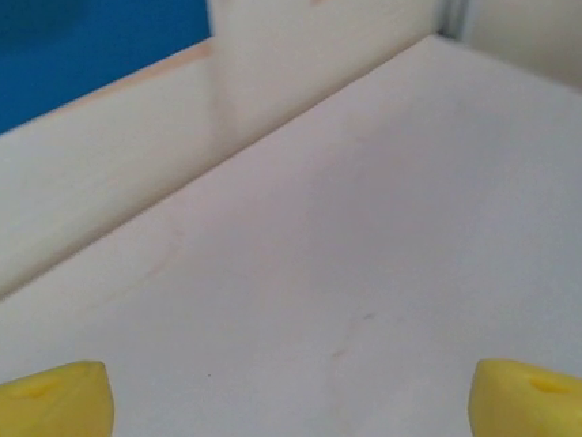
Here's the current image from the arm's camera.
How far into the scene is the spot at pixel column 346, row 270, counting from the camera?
Roughly 17.9 in

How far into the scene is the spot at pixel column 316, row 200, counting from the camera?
Roughly 20.1 in

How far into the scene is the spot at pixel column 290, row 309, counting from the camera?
Roughly 16.9 in

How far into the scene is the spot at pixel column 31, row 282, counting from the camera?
Roughly 17.7 in

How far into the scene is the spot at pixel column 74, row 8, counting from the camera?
Roughly 14.8 in

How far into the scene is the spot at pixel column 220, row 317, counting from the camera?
Roughly 16.7 in

